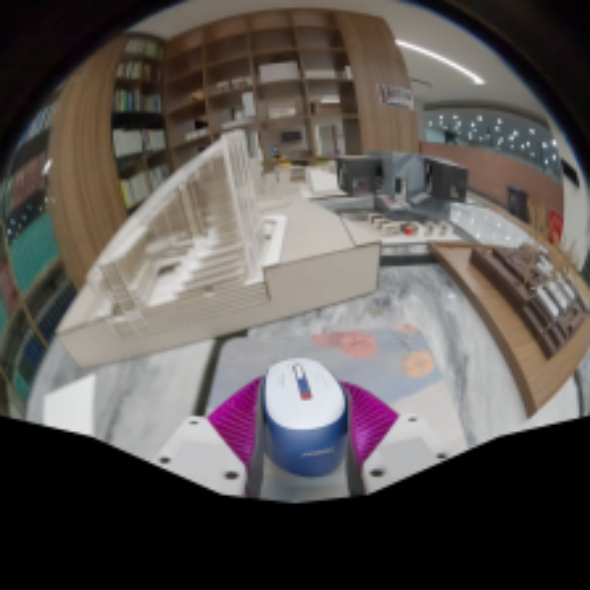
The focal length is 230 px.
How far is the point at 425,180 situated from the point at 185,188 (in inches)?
20.44

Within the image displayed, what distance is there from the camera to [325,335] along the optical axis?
0.289m

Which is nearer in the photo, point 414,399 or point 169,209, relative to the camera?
point 414,399

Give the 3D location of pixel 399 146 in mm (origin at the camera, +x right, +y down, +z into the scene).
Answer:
(1160, -1661, 1981)

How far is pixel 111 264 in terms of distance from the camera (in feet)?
0.669

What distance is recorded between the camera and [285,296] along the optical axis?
303mm

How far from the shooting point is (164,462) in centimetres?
6.2

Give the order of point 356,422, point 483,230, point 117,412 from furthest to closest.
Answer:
point 483,230 → point 117,412 → point 356,422

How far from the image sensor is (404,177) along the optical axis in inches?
17.75

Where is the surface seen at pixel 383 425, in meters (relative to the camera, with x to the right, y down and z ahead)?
(0.044, 0.065, 0.095)

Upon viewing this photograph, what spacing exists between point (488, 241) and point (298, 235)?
23.95 inches

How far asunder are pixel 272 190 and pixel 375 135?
1749mm

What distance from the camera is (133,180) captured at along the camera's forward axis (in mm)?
1425

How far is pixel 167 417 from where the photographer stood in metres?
0.202

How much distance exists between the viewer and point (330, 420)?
0.112 m

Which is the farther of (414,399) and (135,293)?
(135,293)

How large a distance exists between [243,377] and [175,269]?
0.647ft

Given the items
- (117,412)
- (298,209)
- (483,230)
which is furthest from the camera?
(483,230)

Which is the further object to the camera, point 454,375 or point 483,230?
point 483,230

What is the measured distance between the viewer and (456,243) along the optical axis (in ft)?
1.419

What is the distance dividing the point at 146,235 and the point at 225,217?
16.3 centimetres

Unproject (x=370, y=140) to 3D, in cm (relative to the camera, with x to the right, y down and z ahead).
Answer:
(80.3, -165.3, 197.5)

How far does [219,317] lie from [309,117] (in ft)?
8.604
